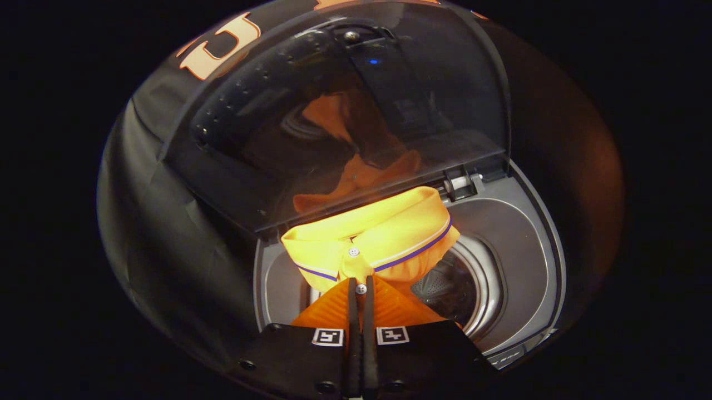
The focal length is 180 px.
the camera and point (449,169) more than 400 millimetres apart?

No

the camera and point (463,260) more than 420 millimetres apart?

No

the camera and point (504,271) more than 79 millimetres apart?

Yes

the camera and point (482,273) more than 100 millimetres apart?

Yes

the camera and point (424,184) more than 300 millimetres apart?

No

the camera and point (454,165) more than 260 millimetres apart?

No

